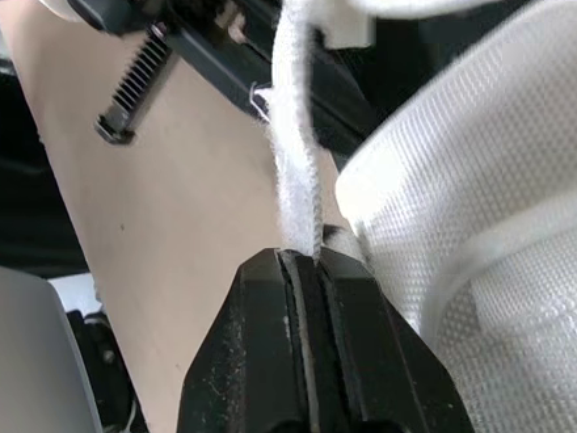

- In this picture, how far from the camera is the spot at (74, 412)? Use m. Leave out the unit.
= 0.27
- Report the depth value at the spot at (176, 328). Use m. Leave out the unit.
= 0.25
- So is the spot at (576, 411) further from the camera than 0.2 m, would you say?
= No
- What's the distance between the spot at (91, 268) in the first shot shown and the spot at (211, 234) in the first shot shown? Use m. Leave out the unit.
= 0.11
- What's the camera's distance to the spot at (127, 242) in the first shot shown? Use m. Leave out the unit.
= 0.27
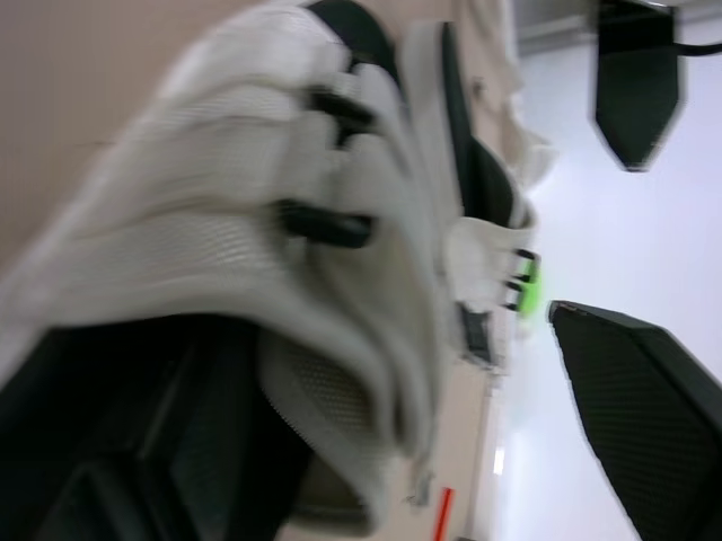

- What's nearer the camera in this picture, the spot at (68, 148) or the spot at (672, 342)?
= spot at (672, 342)
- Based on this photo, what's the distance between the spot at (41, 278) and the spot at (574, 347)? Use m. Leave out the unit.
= 0.11
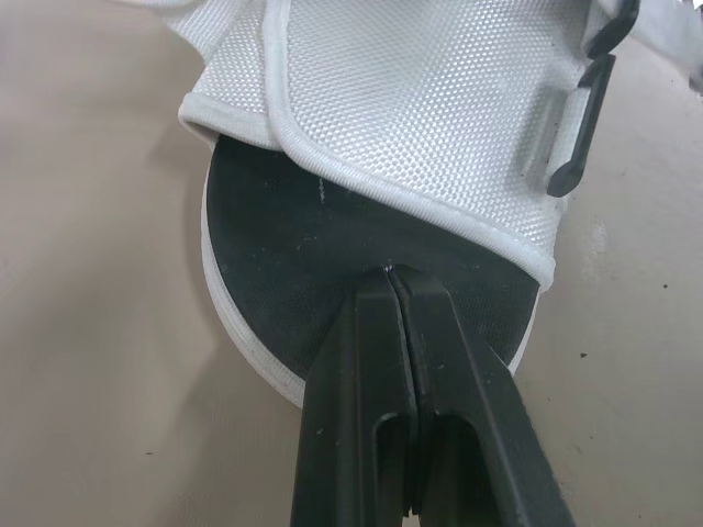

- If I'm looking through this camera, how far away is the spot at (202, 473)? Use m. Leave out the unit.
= 0.09
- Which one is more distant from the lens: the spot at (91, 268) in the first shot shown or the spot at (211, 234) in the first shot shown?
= spot at (91, 268) in the first shot shown
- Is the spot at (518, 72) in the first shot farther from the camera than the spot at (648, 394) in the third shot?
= No
